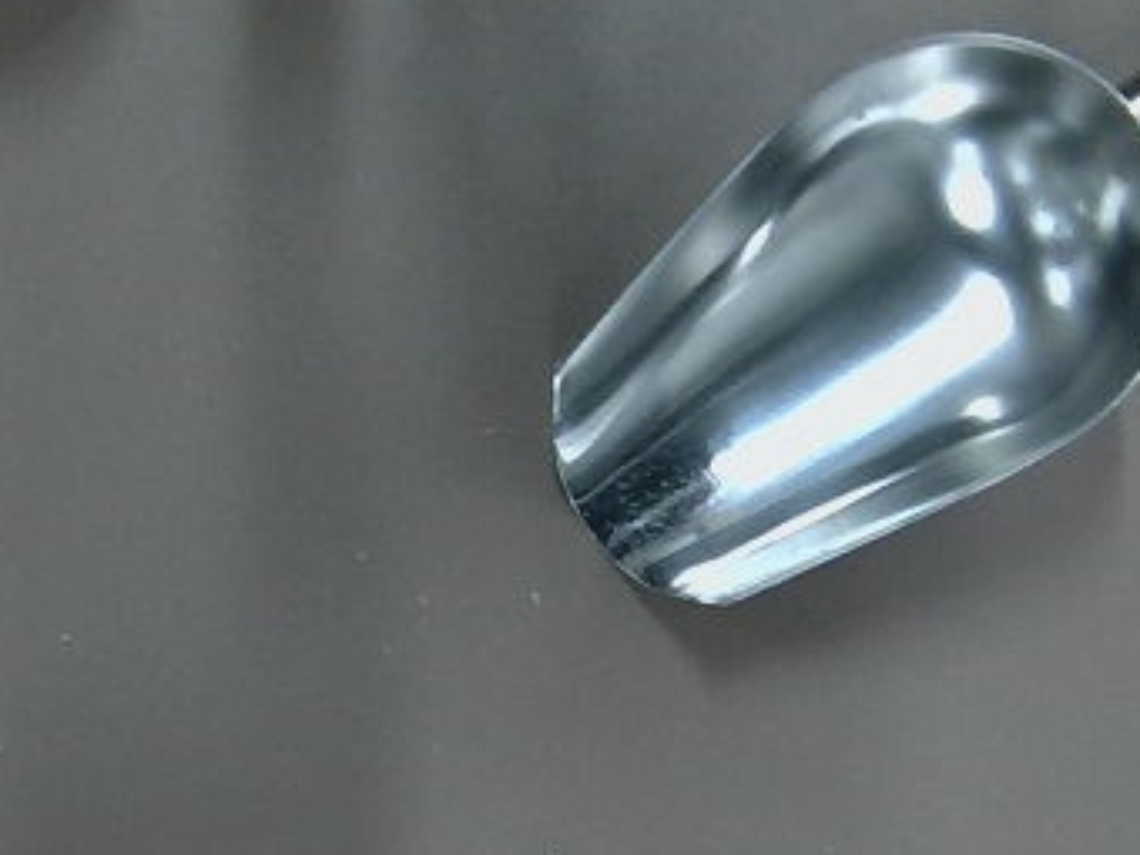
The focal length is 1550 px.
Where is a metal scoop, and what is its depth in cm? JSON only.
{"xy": [927, 283], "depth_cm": 35.4}
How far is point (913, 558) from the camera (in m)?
0.375
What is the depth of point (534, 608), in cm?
37.7
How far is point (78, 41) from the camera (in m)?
0.392
